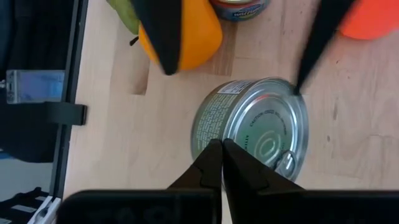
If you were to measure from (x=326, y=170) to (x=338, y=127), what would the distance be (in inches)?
1.71

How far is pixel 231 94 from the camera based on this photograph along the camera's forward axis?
0.113m

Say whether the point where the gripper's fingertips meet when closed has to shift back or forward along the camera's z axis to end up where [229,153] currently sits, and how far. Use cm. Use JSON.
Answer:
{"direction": "back", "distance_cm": 2.5}

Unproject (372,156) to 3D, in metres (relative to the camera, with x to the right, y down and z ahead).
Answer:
(0.163, 0.041, 0.190)

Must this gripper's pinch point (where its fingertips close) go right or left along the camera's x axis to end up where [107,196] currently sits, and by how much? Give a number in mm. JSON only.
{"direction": "left", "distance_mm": 27}

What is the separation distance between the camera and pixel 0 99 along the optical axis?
43.6 cm

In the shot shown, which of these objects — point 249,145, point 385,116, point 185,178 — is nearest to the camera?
point 185,178

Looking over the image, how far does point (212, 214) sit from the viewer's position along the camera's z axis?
0.036 metres

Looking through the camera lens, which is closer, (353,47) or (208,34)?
(208,34)

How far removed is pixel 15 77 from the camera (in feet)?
1.402

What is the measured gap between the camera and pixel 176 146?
0.727 ft

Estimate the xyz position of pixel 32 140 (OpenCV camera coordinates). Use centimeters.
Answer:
(-38.5, 6.4, 45.9)

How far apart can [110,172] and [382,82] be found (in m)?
0.297

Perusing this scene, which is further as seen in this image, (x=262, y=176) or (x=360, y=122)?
(x=360, y=122)

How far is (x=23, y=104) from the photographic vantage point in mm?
438

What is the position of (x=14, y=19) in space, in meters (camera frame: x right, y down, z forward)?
(-0.378, -0.192, 0.410)

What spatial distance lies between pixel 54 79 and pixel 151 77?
34.9 cm

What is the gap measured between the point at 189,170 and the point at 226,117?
44 mm

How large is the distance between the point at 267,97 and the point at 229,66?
110 millimetres

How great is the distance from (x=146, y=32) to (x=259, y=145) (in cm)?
8.7

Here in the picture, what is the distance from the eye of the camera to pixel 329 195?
0.035 meters

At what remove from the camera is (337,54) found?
0.198 m

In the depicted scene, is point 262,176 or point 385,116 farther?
point 385,116

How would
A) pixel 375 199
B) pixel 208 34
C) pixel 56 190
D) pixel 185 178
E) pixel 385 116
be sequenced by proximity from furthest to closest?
1. pixel 56 190
2. pixel 385 116
3. pixel 208 34
4. pixel 185 178
5. pixel 375 199

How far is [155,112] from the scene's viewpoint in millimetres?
227

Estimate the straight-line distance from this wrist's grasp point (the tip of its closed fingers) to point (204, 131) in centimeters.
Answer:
1.2

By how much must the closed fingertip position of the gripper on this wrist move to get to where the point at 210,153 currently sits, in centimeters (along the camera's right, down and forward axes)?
(-0.6, -0.2, -2.5)
